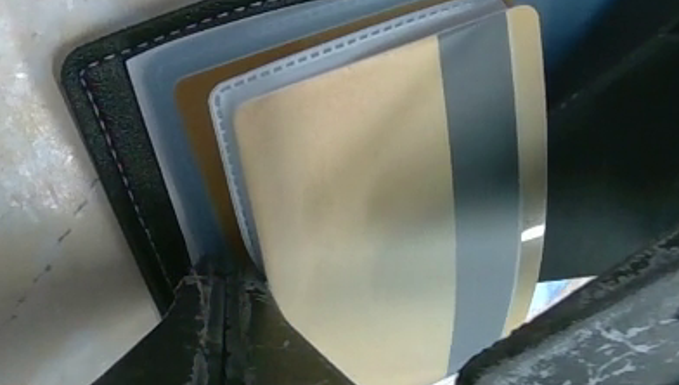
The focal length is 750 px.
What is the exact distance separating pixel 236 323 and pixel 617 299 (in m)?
0.054

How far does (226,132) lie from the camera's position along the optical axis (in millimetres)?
116

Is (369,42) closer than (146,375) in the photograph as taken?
No

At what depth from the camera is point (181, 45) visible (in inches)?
4.83

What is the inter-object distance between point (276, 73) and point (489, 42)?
0.036 metres

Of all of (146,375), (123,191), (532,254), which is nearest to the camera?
(146,375)

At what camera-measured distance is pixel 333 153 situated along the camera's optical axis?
0.122 meters

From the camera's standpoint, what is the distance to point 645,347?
0.387 feet

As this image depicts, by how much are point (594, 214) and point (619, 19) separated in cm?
3.8

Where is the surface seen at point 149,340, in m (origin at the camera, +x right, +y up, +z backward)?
(-0.025, -0.020, -0.097)

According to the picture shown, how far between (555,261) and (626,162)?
0.078 feet

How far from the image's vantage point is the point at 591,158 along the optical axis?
149 mm

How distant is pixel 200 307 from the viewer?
0.113m

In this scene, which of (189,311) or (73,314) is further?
(73,314)

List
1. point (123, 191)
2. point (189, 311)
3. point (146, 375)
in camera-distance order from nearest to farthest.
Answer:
point (146, 375) → point (189, 311) → point (123, 191)

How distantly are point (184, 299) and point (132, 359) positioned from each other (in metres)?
0.027

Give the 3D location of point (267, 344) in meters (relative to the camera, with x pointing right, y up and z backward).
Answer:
(-0.010, -0.020, -0.098)

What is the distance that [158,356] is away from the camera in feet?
0.302

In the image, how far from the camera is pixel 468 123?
13.1 centimetres

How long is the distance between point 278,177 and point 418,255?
1.35 inches

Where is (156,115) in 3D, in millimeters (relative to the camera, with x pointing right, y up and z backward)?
(-32, 13, -126)

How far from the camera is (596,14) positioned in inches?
5.87

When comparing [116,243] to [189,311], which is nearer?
[189,311]
